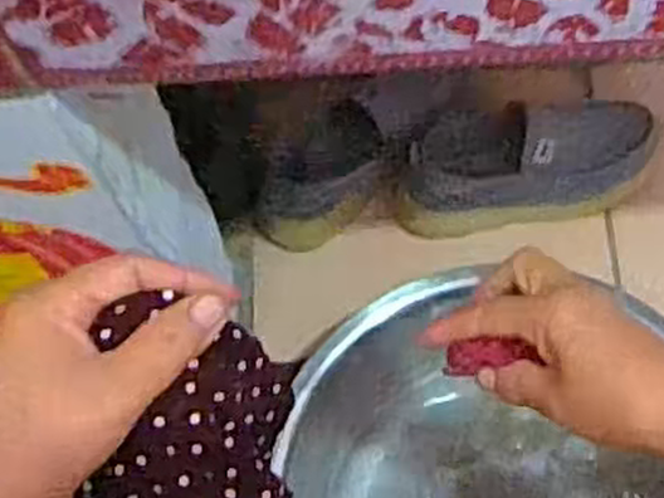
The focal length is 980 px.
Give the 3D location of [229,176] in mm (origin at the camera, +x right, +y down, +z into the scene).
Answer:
(-89, -63, 943)

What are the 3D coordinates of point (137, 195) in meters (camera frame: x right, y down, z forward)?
(-0.119, -0.032, 0.666)

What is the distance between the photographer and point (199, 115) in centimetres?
91.1

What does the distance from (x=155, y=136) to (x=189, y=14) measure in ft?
0.851

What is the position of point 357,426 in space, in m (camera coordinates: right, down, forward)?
(0.022, 0.151, 0.834)

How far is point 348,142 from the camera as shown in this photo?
94.0cm

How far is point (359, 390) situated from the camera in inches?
32.98

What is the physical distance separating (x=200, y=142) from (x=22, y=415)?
572 mm

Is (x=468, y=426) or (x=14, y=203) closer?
(x=14, y=203)

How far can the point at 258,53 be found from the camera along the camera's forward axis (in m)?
0.503

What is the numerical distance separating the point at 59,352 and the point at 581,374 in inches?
8.25

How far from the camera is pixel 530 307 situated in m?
0.444

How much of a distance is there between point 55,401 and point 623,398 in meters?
0.224

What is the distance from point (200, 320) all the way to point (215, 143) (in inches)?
20.94

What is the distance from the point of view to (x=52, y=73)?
0.526 metres

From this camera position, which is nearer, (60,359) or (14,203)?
(60,359)

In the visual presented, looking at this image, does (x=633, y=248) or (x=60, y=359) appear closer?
(x=60, y=359)

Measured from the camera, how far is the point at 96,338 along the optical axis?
1.305 feet

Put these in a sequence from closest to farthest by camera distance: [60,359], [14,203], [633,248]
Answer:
[60,359], [14,203], [633,248]

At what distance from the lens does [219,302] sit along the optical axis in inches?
16.40

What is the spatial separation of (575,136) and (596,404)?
56.3cm

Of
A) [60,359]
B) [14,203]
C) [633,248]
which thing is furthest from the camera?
[633,248]

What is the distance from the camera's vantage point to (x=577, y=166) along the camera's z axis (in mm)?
942
